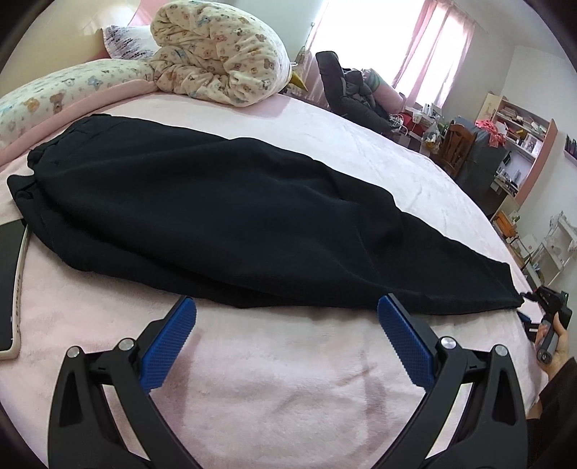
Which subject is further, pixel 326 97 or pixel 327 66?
pixel 326 97

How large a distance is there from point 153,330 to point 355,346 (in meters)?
0.131

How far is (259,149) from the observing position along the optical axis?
10.36 inches

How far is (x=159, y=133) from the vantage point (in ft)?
0.722

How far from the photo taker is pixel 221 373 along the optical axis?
10.1 centimetres

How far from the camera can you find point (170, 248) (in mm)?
134

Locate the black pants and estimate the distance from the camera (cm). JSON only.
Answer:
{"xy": [223, 217], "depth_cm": 17.6}

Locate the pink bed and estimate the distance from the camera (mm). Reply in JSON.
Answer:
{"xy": [288, 379], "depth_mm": 110}

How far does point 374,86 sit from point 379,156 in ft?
3.748

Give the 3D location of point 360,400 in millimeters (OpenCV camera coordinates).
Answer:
(47, 106, 108)

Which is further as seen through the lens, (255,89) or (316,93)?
(316,93)

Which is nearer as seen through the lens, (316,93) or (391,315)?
(391,315)

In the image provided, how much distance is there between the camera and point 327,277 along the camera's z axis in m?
0.163

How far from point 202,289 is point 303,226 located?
10.6 centimetres

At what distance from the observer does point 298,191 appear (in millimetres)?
236

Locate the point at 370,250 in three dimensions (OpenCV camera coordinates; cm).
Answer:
(8.7, 1.5, 22.1)

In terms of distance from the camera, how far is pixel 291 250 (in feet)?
0.576

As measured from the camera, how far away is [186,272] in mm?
134
